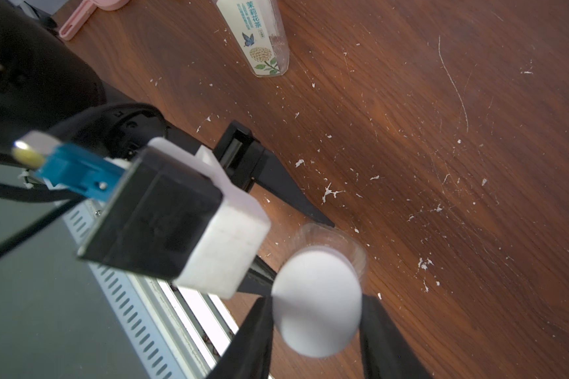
How much must you move, and which ways, to put your fingers on the labelled bottle @ (257, 36)? Report lengths in centimeters. Answer: 6.3 to the left, then 11.8 up, then 25.0 forward
